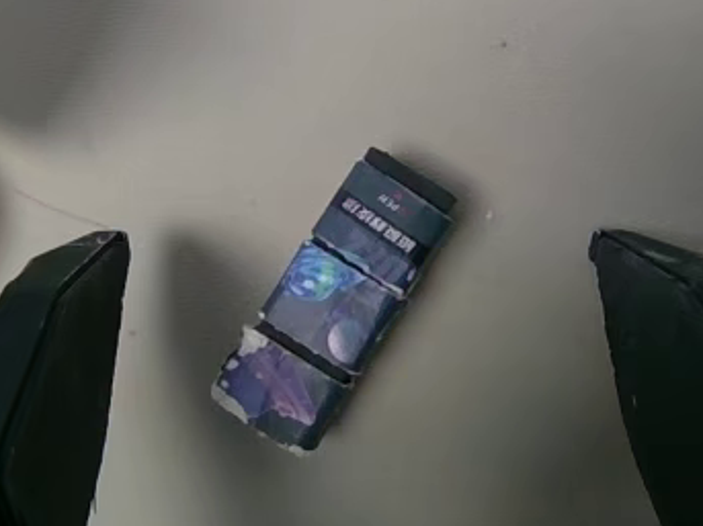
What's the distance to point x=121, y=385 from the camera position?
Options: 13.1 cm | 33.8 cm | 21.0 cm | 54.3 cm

13.1 cm

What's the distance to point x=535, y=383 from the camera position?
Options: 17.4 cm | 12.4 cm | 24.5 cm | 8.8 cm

12.4 cm

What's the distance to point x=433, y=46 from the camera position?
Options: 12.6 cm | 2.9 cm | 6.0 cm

12.6 cm

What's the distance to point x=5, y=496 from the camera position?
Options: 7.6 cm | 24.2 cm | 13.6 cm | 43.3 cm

7.6 cm

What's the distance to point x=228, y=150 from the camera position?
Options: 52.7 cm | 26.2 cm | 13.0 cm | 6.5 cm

13.0 cm

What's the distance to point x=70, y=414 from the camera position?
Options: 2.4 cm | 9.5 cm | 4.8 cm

9.5 cm

